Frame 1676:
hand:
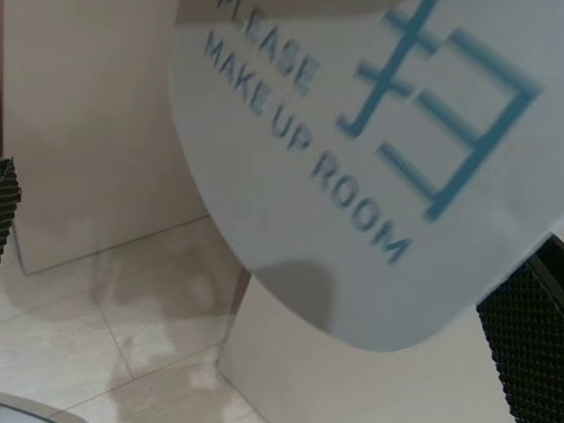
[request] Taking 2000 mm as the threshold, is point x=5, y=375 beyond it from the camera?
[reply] no
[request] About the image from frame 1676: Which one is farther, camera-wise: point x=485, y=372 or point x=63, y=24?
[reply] point x=63, y=24
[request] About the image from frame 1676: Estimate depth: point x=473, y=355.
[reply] 571 mm
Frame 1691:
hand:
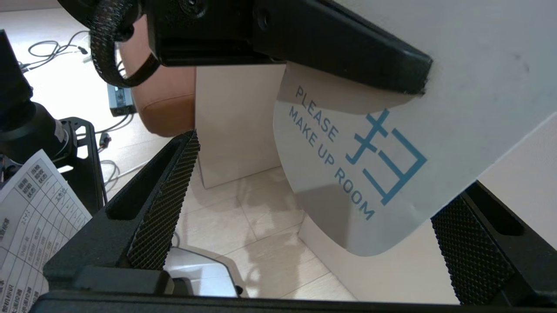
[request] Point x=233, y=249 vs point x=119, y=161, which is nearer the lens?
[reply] point x=233, y=249
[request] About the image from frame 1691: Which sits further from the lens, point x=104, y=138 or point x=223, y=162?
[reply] point x=104, y=138
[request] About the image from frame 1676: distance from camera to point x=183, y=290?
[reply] 1054 mm
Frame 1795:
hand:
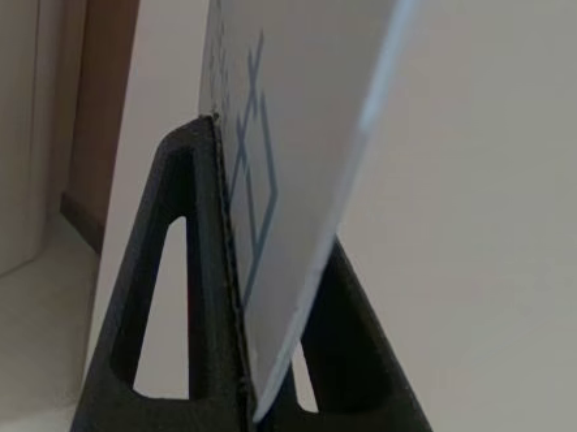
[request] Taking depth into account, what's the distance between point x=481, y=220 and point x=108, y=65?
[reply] 680 mm
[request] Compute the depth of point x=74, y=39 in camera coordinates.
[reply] 961 mm
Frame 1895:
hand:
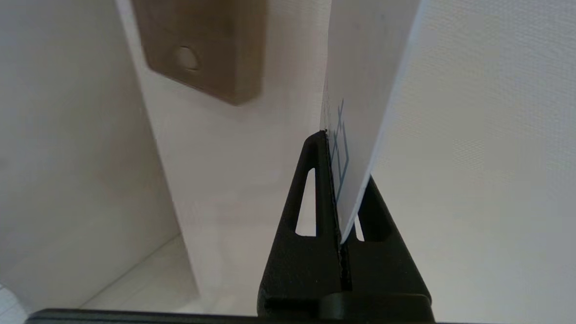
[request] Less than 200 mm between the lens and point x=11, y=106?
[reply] no
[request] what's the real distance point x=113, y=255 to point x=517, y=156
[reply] 934 mm
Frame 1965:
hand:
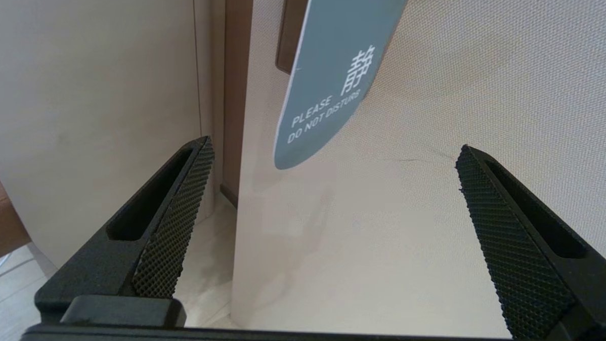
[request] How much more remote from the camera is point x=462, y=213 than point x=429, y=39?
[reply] 65 mm
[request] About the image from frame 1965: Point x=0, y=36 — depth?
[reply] 407 mm
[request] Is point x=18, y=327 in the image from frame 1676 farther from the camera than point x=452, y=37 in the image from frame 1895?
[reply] yes
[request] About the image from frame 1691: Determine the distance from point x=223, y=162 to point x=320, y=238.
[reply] 420 mm
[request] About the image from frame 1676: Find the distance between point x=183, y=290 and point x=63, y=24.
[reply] 539 mm
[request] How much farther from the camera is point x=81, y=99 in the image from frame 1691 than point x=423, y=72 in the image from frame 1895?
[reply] 1210 mm
